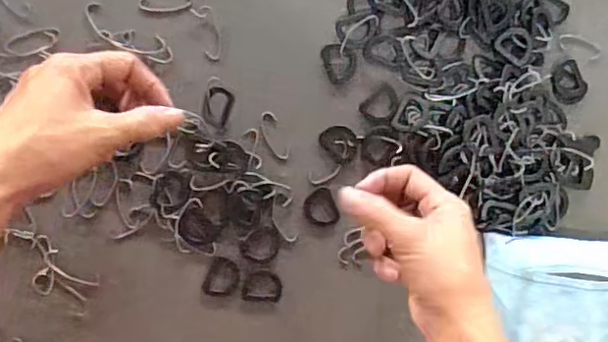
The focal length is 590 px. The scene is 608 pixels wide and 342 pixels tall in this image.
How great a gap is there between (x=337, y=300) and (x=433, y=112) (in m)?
0.16

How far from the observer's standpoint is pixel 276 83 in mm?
424

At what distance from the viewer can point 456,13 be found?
441mm

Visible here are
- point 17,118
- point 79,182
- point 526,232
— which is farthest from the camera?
point 526,232

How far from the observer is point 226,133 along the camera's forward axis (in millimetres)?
415

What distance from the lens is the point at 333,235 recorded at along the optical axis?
1.422 ft

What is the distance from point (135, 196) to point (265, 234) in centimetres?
9.5

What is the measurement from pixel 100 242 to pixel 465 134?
27.3cm

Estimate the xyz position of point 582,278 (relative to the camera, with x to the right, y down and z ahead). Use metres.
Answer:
(0.210, 0.081, 0.443)

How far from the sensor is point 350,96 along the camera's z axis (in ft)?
1.42

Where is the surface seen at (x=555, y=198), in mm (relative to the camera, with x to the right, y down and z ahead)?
(192, 21, 447)

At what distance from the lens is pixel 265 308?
427 mm

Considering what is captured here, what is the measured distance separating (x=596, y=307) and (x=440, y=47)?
9.05 inches

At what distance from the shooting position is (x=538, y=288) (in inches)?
17.11

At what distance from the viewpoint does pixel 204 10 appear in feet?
1.35

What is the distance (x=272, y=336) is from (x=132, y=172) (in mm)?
155

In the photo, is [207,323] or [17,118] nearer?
[17,118]

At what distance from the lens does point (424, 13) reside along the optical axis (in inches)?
17.22

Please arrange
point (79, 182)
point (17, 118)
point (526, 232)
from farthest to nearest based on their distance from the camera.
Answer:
point (526, 232) > point (79, 182) > point (17, 118)

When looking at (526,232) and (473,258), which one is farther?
(526,232)

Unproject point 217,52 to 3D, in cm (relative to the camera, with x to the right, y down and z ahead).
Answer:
(-6.2, -8.4, 41.6)

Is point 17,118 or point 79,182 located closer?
point 17,118

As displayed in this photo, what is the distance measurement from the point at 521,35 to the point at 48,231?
1.217 ft
